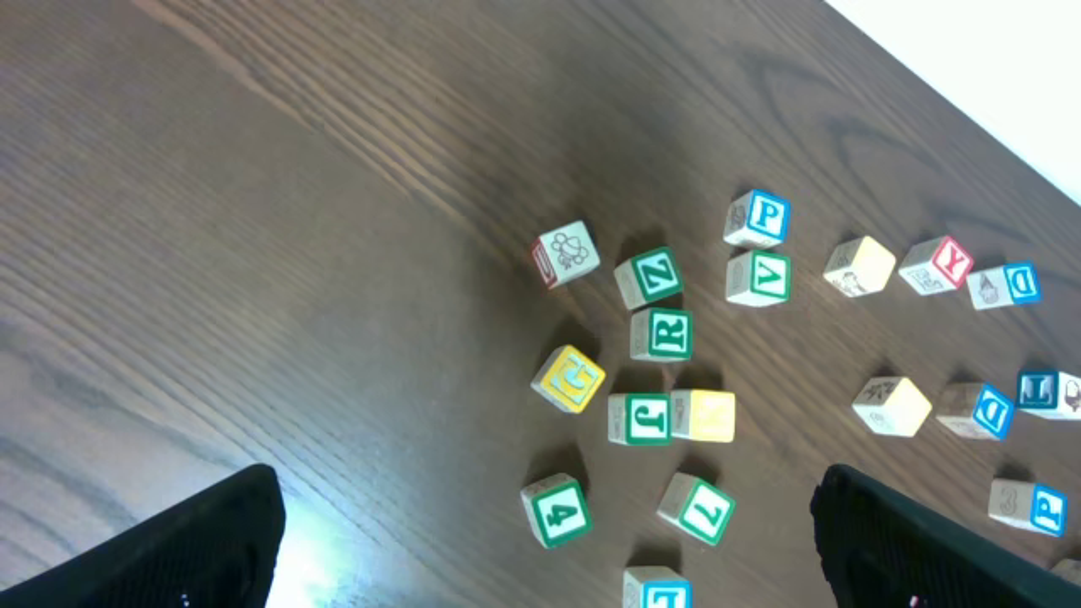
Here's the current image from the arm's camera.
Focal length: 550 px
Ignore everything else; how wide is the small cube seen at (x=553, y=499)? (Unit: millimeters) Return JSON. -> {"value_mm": 33}
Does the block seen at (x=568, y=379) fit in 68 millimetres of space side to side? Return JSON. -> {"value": true}
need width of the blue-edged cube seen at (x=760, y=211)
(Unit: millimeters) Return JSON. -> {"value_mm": 39}
